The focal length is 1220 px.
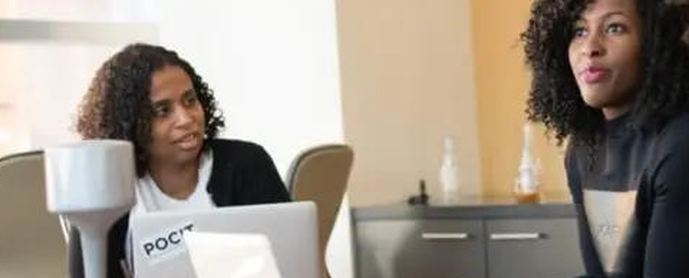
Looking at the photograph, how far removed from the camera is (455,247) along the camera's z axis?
4.37 meters

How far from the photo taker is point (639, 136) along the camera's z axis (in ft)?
7.40

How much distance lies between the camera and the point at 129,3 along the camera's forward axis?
529 centimetres

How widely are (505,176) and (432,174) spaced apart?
1.01ft

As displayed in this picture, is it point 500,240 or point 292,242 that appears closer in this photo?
point 292,242

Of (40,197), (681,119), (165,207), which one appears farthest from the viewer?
(40,197)

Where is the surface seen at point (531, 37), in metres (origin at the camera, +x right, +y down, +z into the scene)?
(0.40, -0.21, 2.58)

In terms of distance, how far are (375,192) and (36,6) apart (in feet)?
5.06

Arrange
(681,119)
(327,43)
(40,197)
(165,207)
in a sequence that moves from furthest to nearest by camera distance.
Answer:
(327,43) → (40,197) → (165,207) → (681,119)

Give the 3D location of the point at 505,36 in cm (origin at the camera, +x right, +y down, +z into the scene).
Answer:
(64, -41, 486)

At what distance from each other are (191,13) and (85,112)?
171 centimetres

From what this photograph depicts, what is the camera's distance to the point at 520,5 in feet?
15.8

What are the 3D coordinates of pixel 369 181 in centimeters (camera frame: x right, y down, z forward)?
(10, 16, 470)

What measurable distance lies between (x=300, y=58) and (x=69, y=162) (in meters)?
3.22

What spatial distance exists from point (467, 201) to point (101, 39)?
1679mm

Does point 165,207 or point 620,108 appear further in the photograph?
point 165,207

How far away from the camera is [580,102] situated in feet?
8.20

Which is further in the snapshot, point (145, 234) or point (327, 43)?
point (327, 43)

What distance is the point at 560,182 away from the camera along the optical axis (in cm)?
469

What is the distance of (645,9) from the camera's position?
2.33m

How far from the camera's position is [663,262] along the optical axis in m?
2.04

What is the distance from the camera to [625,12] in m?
2.34

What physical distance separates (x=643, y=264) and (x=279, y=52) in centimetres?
278
